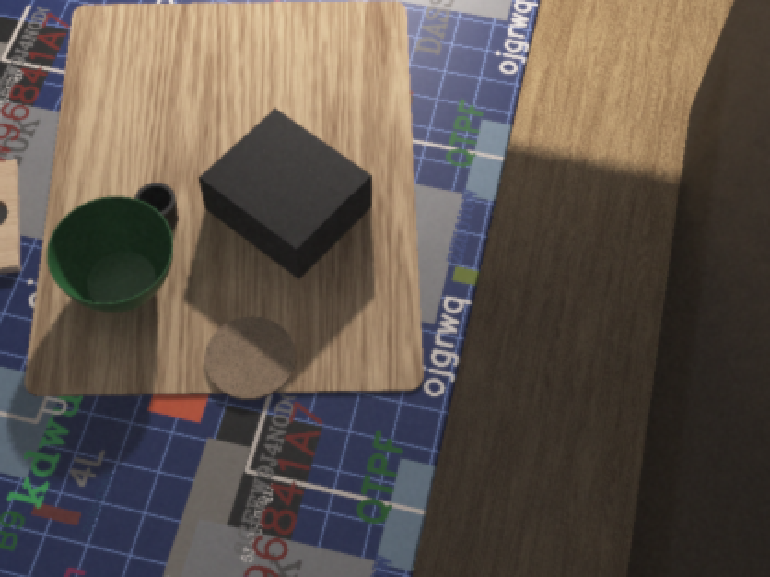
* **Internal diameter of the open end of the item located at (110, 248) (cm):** 11.4
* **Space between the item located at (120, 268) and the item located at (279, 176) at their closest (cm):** 5.6
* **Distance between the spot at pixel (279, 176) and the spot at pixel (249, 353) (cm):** 17.5
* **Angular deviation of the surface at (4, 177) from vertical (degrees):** 90
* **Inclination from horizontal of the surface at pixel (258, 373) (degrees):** 0
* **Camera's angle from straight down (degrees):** 29
